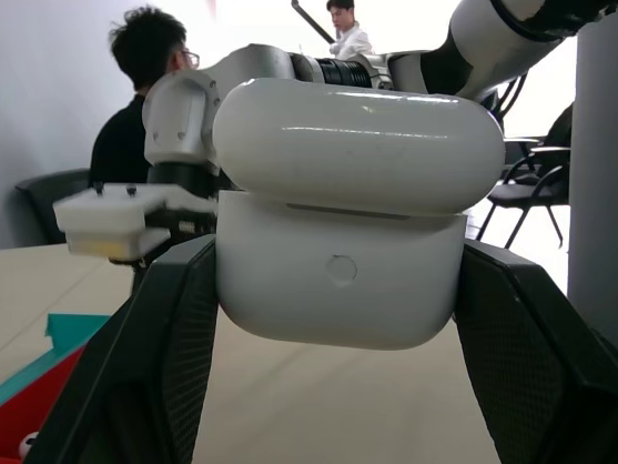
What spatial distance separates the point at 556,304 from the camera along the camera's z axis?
68 millimetres

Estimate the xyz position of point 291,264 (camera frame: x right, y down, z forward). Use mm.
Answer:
(-3, 6, 85)

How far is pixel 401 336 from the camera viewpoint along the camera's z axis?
8.7 centimetres

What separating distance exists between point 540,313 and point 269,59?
0.851 ft

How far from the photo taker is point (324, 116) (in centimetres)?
7.5

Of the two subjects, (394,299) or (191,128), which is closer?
(394,299)

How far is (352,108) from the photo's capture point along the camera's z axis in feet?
0.249

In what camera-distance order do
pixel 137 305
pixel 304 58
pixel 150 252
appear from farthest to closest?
pixel 304 58 > pixel 150 252 > pixel 137 305

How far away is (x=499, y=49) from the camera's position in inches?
11.91

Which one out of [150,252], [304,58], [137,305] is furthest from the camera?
[304,58]

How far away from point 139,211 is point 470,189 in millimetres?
179

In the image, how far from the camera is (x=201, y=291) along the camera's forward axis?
0.082 m

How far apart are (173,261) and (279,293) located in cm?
2.1

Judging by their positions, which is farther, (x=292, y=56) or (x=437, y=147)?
(x=292, y=56)

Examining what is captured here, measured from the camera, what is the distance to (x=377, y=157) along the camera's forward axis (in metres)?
0.074

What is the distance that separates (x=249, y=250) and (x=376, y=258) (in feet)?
0.081

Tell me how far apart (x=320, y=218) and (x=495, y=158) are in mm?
33

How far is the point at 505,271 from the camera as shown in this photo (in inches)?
3.01

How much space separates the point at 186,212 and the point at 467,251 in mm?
181

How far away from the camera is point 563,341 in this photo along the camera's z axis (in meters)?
0.061

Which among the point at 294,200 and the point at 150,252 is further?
the point at 150,252

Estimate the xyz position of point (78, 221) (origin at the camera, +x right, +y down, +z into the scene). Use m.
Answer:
(-0.116, -0.005, 0.218)

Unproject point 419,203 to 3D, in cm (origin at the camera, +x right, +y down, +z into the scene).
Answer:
(2.0, -0.5, 7.8)
